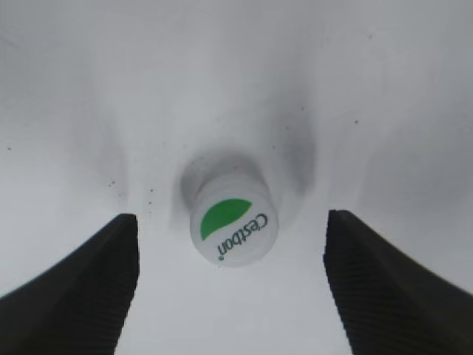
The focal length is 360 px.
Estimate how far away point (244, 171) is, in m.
0.13
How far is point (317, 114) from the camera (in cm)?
12.1
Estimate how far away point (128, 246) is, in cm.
10.8
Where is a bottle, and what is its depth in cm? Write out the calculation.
Pixel: (233, 216)
Edges: (234, 173), (234, 265)
Apparent span = 265 - 173 = 92 px
Physical span ~ 3.2 cm
Depth = focal length * physical span / apparent span = 360 * 3.2 / 92 = 12.5 cm
